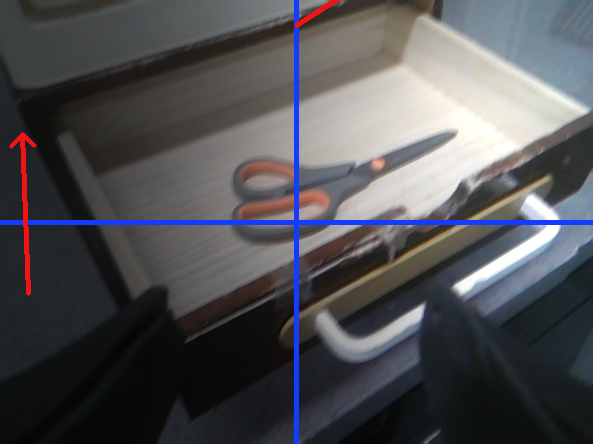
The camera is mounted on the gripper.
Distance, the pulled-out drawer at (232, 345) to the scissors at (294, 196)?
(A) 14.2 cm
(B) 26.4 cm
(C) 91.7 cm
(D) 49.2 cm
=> (A) 14.2 cm
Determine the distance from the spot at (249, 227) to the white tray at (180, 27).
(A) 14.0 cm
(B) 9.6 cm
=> (A) 14.0 cm
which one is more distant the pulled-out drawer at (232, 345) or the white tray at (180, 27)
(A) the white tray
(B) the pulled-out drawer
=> (A) the white tray
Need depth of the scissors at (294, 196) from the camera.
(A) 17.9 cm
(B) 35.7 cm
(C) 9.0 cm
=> (B) 35.7 cm
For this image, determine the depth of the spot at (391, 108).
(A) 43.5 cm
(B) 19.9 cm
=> (A) 43.5 cm
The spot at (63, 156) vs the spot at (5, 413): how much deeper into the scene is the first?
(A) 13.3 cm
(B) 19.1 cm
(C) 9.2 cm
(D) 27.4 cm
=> (D) 27.4 cm
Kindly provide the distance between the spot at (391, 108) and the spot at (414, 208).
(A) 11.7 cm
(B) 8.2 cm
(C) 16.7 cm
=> (A) 11.7 cm
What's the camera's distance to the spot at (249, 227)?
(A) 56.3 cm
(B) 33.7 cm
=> (B) 33.7 cm
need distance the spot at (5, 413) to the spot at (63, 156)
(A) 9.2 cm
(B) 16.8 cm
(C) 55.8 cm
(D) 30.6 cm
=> (D) 30.6 cm
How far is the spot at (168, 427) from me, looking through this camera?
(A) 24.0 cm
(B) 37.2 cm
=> (B) 37.2 cm
